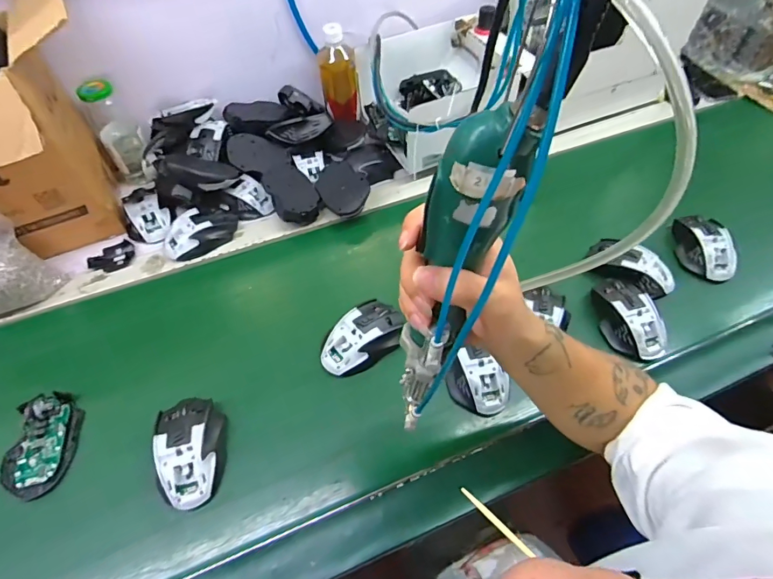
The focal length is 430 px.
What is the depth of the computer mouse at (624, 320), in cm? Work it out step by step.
Endpoints: (608, 278), (649, 361)
Actual size ≈ 12.2 cm
Apparent size = √((649 - 608)² + (361 - 278)²) = 93 px
Depth = focal length · actual size / apparent size = 430 · 12.2 / 93 = 56.4 cm
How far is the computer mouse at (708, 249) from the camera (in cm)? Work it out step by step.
Endpoints: (706, 217), (706, 280)
Actual size ≈ 9.5 cm
Apparent size = 280 - 217 = 63 px
Depth = focal length · actual size / apparent size = 430 · 9.5 / 63 = 64.8 cm
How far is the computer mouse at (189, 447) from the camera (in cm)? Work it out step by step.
Endpoints: (190, 398), (187, 511)
Actual size ≈ 12.5 cm
Apparent size = √((190 - 187)² + (511 - 398)²) = 113 px
Depth = focal length · actual size / apparent size = 430 · 12.5 / 113 = 47.6 cm
